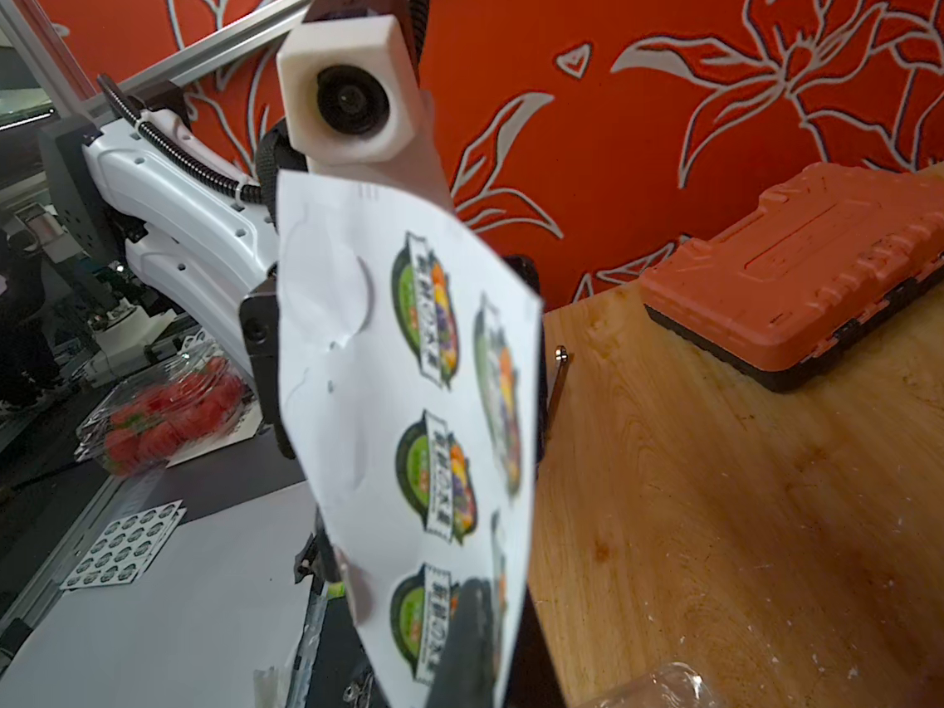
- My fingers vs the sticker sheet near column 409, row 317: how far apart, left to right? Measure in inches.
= left 0.6
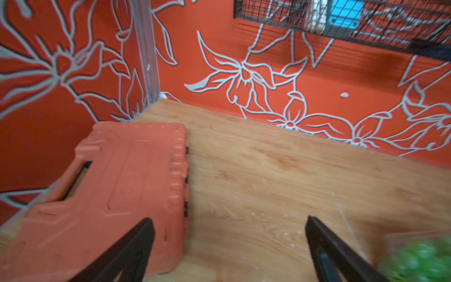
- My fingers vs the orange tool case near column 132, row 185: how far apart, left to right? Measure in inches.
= left 5.8
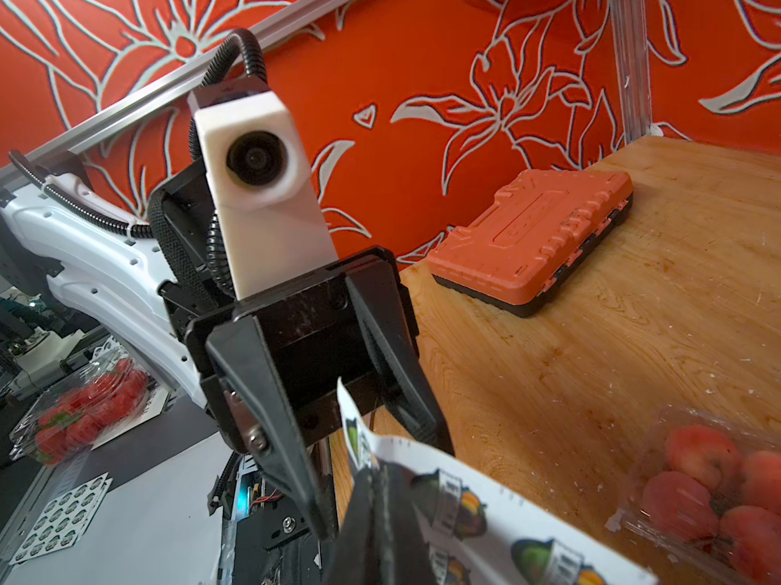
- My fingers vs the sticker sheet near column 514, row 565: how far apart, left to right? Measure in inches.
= right 1.3
